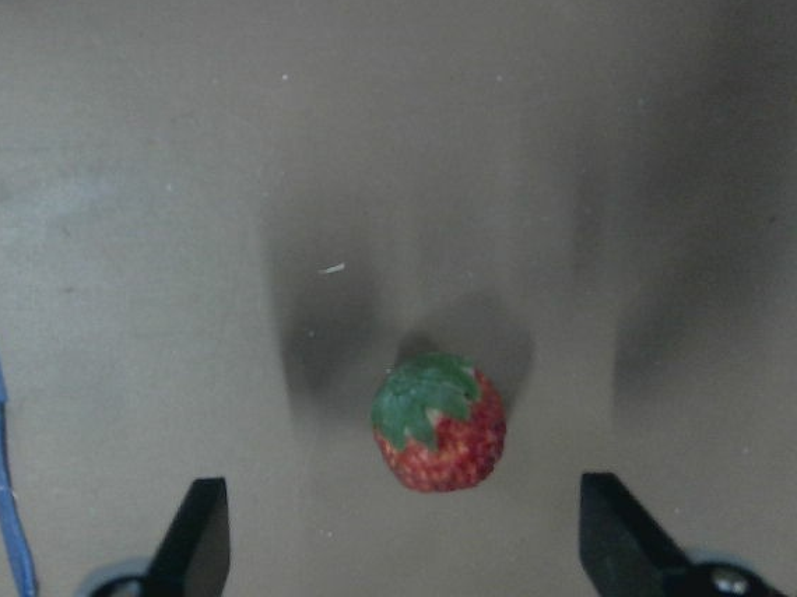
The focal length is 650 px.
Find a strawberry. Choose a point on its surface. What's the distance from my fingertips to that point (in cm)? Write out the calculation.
Where the fingertips would meet: at (400, 497), depth: about 16.0 cm
Strawberry: at (438, 414), depth: about 14.6 cm
Forward = object depth - fingertip depth = 14.6 - 16.0 = -1.4 cm
Right of the fingertips: about 0.7 cm
Down from the fingertips: about -2.4 cm
Straight-line distance = sqrt(forward^2 + right^2 + down^2) = sqrt((-1.4)^2 + 0.7^2 + (-2.4)^2) = 2.9 cm
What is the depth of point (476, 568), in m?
0.20
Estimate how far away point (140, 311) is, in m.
0.16
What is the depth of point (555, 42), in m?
0.14
